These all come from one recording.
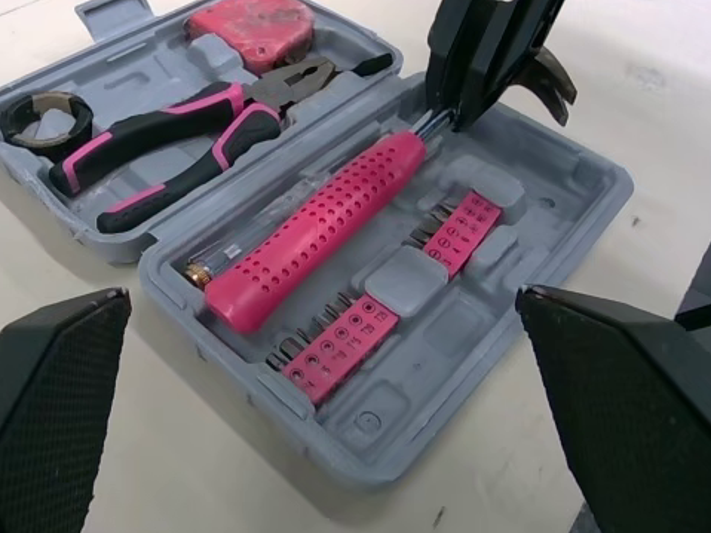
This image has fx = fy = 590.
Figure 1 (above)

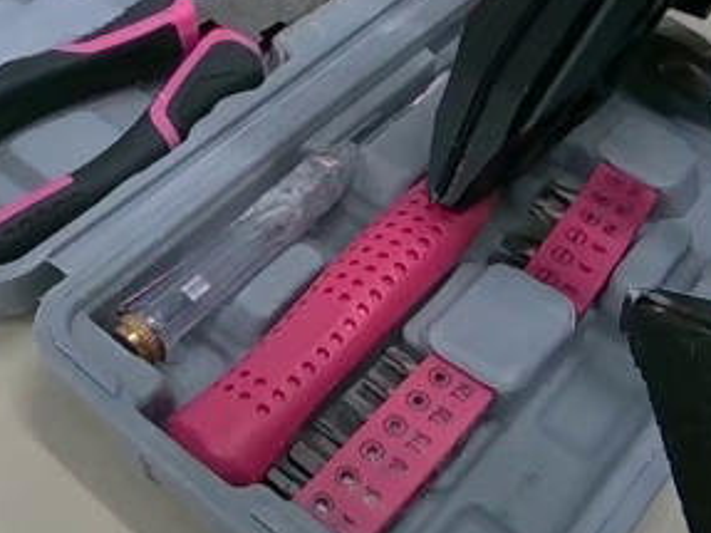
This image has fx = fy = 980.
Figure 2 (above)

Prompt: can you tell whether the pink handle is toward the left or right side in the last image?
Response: left

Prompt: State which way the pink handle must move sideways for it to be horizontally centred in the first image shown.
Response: right

